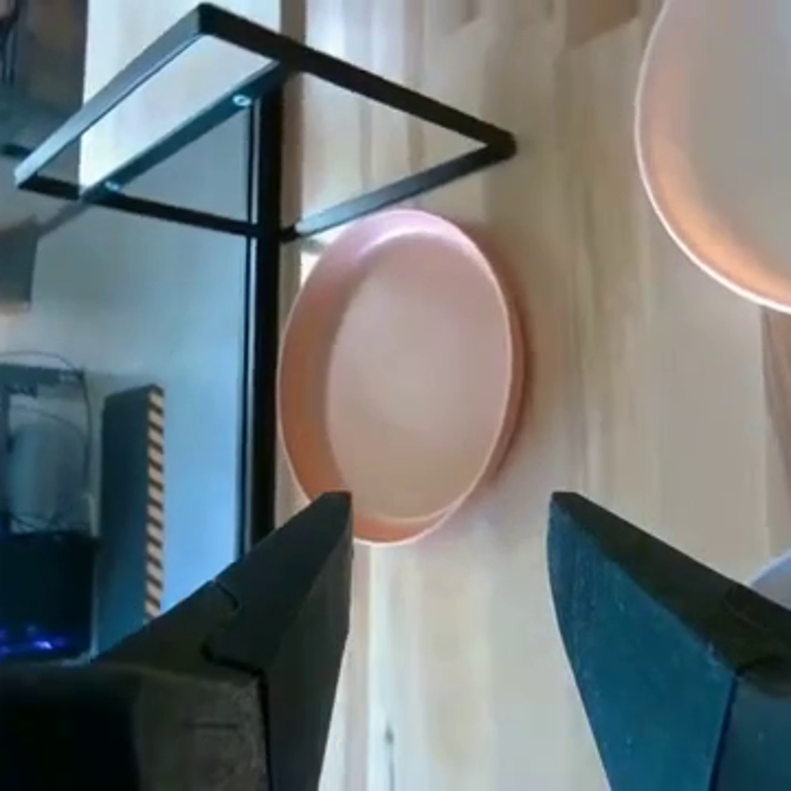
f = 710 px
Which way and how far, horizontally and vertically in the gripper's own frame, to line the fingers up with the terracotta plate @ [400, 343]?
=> Go 0.7 cm to the left and 5.5 cm down.
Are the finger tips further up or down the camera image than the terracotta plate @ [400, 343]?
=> In the camera image, the finger tips appear further down.
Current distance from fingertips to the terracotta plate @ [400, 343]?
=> Distance is 31.2 cm.
